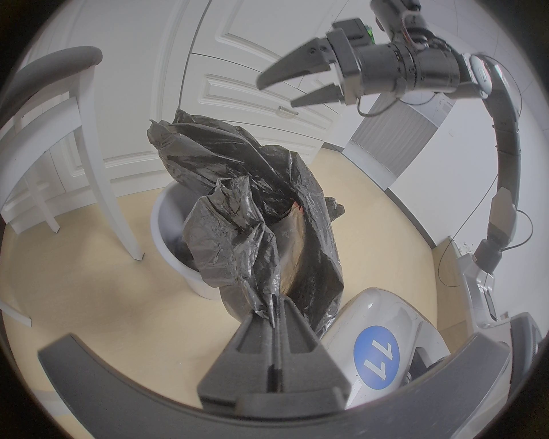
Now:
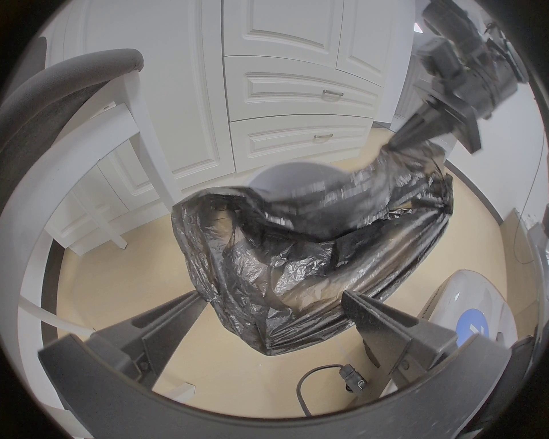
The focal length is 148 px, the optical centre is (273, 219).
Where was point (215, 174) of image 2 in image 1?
[154, 167]
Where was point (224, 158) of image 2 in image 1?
hidden
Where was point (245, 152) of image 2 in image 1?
hidden
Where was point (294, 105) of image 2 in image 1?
[246, 114]
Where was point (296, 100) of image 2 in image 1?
[250, 110]
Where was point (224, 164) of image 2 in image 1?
hidden
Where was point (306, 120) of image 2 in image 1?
[256, 131]
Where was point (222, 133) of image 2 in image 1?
hidden
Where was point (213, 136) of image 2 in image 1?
hidden
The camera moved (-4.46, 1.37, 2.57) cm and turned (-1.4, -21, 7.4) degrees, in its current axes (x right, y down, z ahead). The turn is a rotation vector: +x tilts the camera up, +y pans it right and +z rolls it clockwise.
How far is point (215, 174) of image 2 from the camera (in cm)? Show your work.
Same point in image 1: (154, 167)
Lens distortion: too large to triangulate
Depth ≈ 47.8 cm
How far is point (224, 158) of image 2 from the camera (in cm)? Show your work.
Same point in image 1: hidden, so can't triangulate
Depth ≈ 45.2 cm
